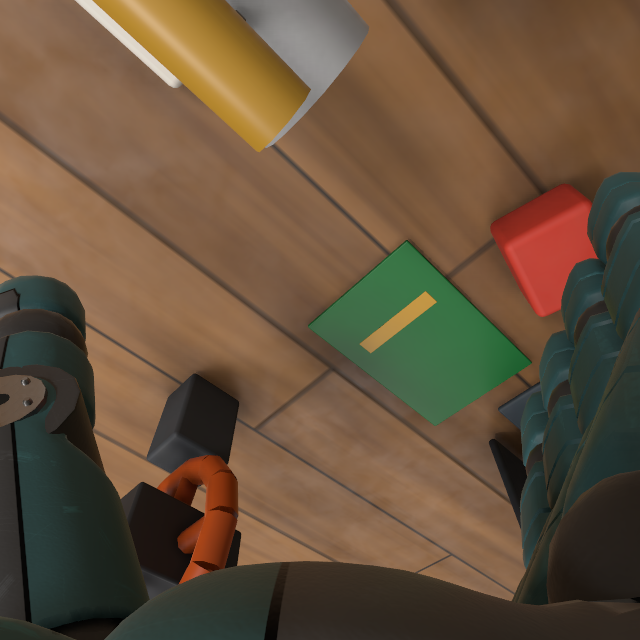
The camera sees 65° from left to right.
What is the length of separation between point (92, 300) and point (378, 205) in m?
0.20

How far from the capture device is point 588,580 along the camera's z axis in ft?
0.15

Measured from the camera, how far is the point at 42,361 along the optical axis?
0.413ft

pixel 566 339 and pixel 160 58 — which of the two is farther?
pixel 566 339

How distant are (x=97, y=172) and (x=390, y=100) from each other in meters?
0.17

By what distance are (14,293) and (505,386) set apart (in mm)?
329

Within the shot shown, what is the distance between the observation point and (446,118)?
0.880 feet

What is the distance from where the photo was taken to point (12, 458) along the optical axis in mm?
95

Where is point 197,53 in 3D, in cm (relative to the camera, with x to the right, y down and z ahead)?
(-2.1, -4.5, 8.4)

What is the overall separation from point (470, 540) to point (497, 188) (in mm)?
358

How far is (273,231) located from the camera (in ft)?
1.00

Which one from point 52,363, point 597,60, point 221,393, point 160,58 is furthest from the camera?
point 221,393

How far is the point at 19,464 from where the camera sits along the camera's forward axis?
9.4 cm

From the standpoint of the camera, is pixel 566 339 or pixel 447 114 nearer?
pixel 566 339

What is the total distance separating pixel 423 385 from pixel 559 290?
123 mm

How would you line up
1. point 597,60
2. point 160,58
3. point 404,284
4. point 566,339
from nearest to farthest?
1. point 160,58
2. point 566,339
3. point 597,60
4. point 404,284

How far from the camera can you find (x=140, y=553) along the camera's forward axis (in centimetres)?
24.2

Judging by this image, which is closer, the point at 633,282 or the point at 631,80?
the point at 633,282

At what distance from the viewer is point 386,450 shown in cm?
41.6

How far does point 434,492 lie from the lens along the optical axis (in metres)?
0.45

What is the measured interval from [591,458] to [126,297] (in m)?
0.32

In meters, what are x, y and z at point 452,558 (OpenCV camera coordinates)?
(0.135, 0.243, 0.507)

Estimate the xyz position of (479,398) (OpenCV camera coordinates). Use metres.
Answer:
(0.123, 0.061, 0.383)
